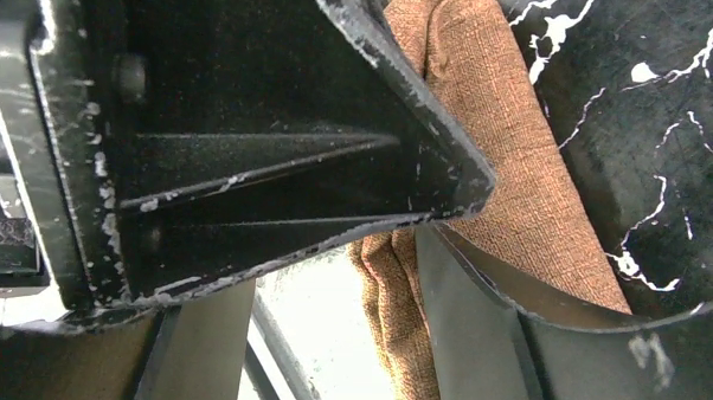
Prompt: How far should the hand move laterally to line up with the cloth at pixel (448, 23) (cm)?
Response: Just about 3.8 cm to the right.

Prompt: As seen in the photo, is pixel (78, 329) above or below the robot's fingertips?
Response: Pixel (78, 329) appears below the robot's fingertips in the photo.

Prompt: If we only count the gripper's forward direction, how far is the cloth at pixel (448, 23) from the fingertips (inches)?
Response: About 2.0 in, forward only.

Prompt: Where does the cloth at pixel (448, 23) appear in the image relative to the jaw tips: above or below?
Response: The cloth at pixel (448, 23) appears above the jaw tips in the image.

